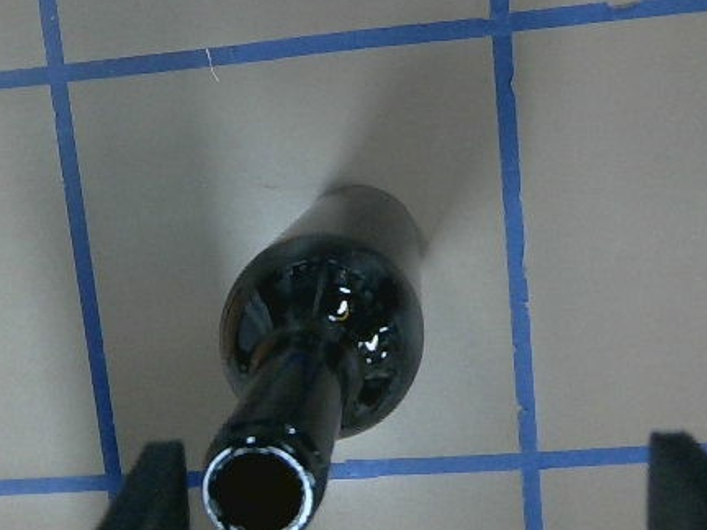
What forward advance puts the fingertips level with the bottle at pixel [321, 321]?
Around 84 mm forward.
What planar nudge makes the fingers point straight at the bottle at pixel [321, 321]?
Shift it 23 mm to the left and 1 mm up.
